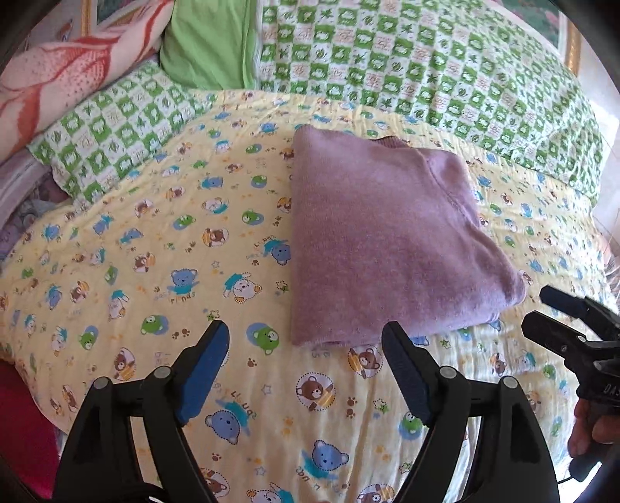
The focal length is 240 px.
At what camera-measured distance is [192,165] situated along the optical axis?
32.7 cm

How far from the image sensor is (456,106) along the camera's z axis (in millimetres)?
373

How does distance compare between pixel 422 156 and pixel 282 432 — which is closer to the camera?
pixel 282 432

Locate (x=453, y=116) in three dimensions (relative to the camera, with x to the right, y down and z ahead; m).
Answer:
(0.332, -0.327, 0.395)

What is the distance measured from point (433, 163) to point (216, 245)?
0.935ft

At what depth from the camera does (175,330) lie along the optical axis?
179 mm

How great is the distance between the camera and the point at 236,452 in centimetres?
12.5

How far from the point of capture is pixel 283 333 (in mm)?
191

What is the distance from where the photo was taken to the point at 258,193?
11.72 inches

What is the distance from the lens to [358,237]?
188 mm

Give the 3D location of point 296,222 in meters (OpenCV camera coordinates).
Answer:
(-0.009, -0.034, 0.211)

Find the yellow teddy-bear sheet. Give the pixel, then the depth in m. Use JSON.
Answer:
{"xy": [155, 271], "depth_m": 0.214}

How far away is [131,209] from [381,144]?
0.385 metres

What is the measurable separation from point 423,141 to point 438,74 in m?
0.170

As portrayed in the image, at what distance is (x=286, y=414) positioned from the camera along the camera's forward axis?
5.80 inches

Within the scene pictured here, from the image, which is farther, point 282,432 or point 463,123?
point 463,123

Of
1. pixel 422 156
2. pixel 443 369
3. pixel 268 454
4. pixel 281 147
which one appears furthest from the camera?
pixel 281 147

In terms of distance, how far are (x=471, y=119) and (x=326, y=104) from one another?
338mm
